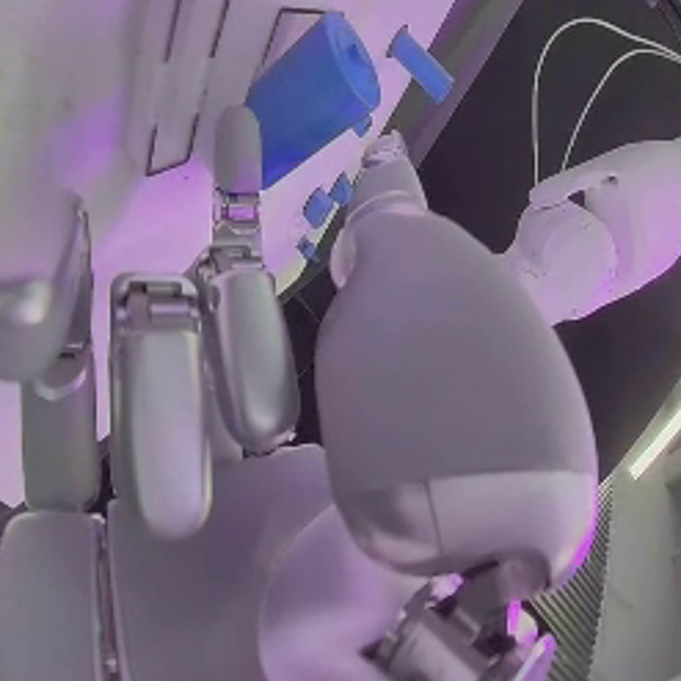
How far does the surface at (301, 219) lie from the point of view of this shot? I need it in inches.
~11.9 in
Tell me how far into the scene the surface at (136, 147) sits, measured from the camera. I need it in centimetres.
~10.2 cm
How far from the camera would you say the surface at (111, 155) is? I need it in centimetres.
~10.2 cm
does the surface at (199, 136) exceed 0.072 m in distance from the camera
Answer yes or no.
yes
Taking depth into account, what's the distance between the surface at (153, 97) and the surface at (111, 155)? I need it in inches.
~1.1 in
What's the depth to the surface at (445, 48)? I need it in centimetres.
~31.5 cm
